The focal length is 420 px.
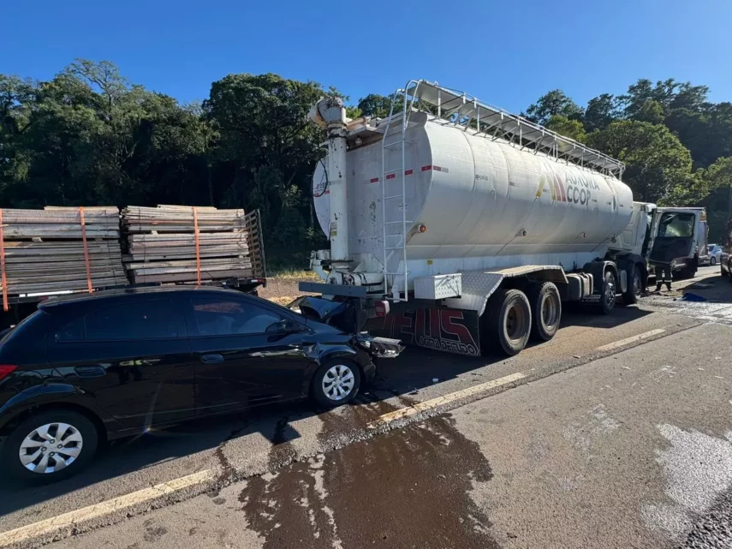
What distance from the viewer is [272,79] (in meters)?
27.5

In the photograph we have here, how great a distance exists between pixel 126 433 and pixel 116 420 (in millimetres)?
140

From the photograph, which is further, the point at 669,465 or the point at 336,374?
the point at 336,374

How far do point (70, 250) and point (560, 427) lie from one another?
8238 mm

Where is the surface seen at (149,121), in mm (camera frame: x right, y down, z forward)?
(-16414, -11625, 32108)

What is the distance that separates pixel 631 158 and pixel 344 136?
100ft

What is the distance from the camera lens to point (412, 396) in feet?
15.9

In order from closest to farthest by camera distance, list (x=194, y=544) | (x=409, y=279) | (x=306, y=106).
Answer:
(x=194, y=544) < (x=409, y=279) < (x=306, y=106)

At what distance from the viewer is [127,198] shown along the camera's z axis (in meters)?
29.8

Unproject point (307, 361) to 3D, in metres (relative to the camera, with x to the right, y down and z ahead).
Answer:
(-0.60, 0.90, 4.36)

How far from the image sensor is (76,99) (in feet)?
113

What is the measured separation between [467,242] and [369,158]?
2.00 metres

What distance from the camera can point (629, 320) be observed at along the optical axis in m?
9.00

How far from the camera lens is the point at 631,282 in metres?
10.9

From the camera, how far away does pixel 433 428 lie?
400cm

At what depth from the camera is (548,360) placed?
6.19 meters

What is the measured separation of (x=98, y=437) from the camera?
3.50 meters

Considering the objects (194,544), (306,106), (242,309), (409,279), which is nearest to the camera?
(194,544)

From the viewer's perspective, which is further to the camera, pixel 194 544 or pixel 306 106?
pixel 306 106

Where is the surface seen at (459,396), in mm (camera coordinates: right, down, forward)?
(1064, 1394, 4784)

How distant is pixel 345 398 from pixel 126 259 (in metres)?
5.68

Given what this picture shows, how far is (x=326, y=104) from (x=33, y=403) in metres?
4.89

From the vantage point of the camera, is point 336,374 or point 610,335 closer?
point 336,374
